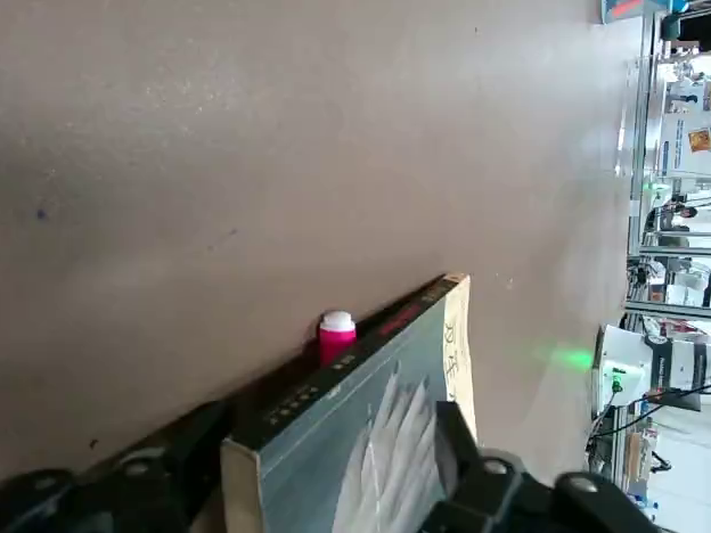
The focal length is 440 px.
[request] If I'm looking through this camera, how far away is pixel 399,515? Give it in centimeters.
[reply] 20.4 centimeters
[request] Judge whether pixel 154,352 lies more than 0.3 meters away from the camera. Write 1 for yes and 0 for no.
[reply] 0
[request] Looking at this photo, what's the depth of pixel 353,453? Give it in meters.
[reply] 0.163 meters
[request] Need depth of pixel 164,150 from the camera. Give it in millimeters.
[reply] 128 millimeters
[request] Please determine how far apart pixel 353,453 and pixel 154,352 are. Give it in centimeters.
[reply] 8.1 centimeters
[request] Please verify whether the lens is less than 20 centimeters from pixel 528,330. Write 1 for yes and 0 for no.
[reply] 0
